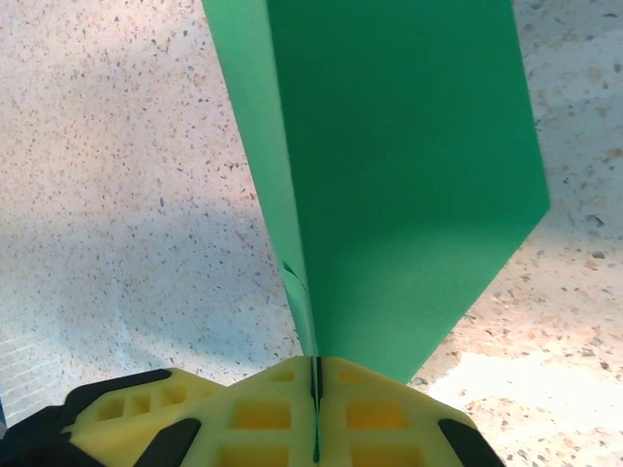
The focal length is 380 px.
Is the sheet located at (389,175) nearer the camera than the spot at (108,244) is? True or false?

true

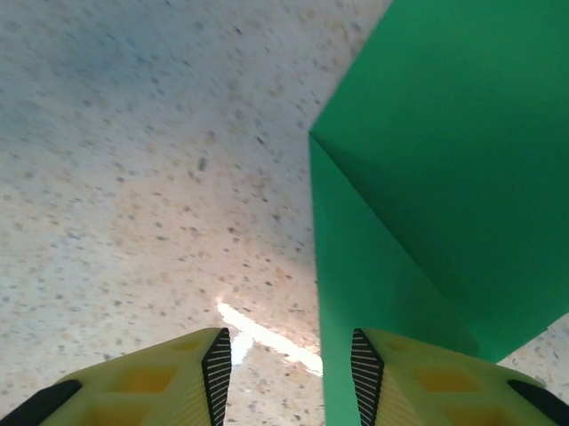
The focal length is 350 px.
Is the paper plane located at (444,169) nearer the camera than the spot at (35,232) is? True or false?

true

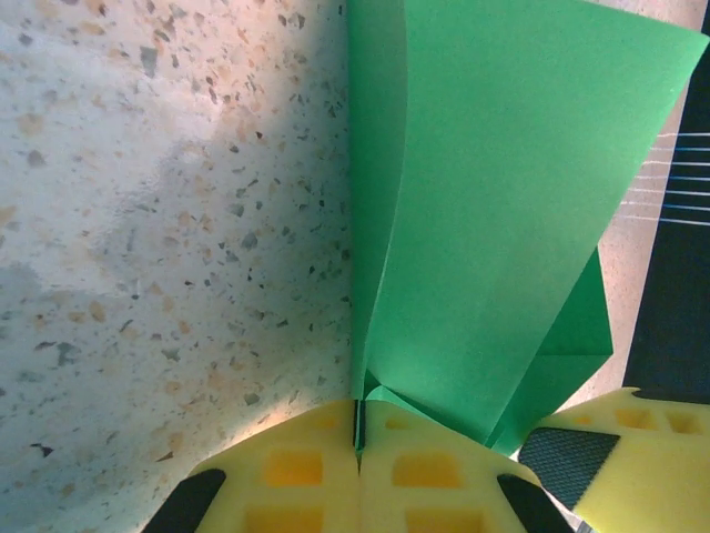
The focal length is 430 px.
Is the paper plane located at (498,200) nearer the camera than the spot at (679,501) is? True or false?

true

